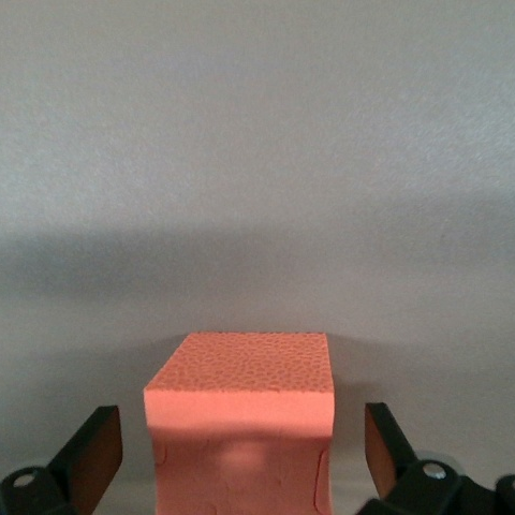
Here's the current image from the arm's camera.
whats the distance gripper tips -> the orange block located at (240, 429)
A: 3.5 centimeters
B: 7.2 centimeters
A: 3.5 centimeters
